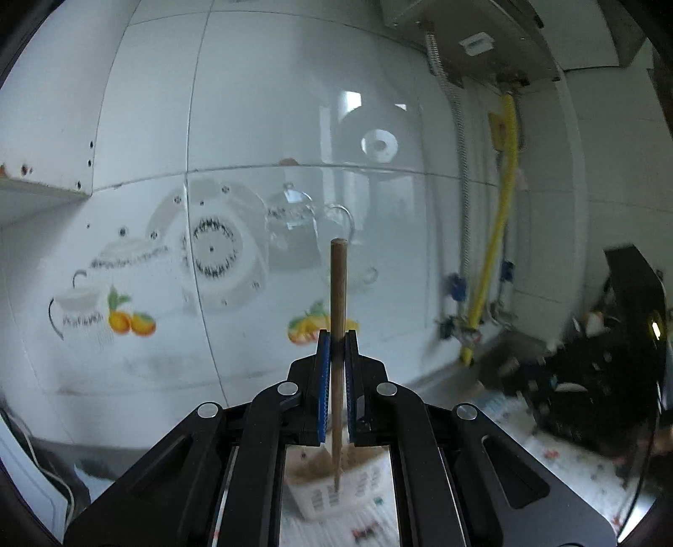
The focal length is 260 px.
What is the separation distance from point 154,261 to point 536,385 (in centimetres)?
36.7

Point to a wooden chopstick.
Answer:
[337,295]

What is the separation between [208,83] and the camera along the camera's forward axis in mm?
212

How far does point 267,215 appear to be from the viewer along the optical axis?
0.276 meters

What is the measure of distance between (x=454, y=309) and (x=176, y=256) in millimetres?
446

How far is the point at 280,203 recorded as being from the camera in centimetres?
28.1

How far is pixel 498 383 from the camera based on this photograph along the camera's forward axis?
0.163 meters

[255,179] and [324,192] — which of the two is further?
[324,192]

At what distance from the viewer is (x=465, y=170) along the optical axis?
33.3 cm

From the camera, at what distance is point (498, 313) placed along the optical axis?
0.451 meters

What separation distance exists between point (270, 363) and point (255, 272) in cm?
11.9

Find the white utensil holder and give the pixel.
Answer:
(337, 484)

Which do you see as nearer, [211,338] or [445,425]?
[445,425]

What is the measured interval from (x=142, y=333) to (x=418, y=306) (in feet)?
1.293

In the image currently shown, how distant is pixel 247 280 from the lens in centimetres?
27.9

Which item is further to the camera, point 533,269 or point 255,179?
point 533,269

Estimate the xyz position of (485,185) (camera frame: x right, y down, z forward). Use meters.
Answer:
(0.290, -0.172, 0.434)

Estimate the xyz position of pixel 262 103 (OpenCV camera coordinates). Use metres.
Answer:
(-0.089, -0.197, 0.246)

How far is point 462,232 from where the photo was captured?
1.199 feet
